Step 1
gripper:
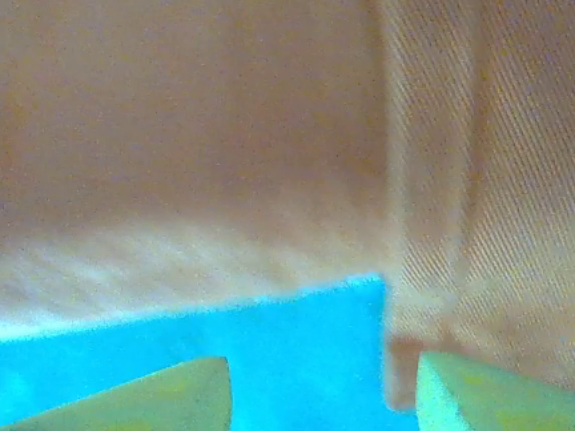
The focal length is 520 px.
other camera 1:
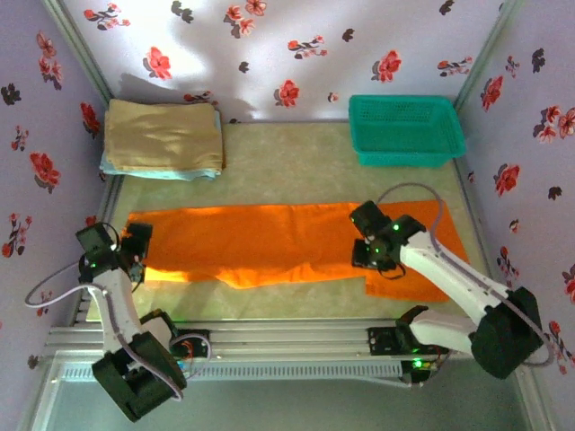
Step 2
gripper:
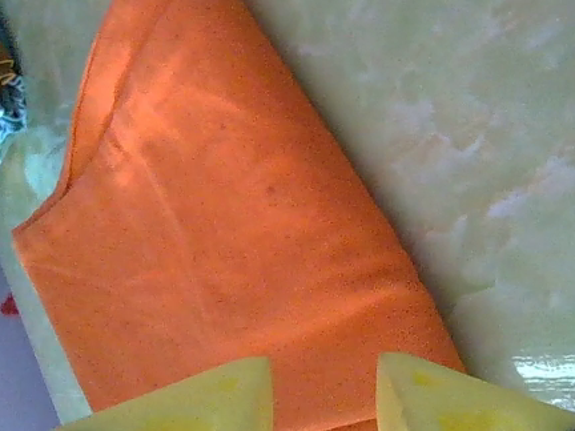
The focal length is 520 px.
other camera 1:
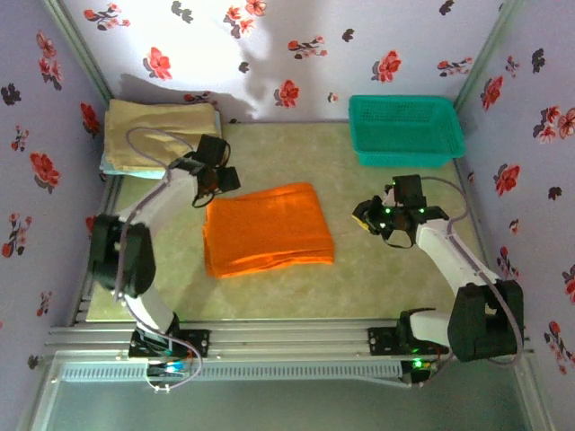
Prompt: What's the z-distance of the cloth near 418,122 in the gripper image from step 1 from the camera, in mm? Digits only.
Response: 144

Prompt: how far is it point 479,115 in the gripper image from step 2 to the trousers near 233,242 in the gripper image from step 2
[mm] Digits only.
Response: 134

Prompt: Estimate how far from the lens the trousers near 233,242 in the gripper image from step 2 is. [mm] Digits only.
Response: 259

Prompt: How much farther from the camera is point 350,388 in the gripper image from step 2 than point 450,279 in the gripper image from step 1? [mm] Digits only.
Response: 62

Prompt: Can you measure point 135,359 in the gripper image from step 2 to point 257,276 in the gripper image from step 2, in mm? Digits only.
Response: 180

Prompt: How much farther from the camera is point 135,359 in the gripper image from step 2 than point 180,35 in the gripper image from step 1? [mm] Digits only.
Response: 226

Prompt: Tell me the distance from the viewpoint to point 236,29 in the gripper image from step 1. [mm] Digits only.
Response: 157

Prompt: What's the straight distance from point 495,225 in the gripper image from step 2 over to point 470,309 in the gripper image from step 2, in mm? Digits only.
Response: 38

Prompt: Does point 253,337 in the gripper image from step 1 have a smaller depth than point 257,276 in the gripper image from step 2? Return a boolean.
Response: true

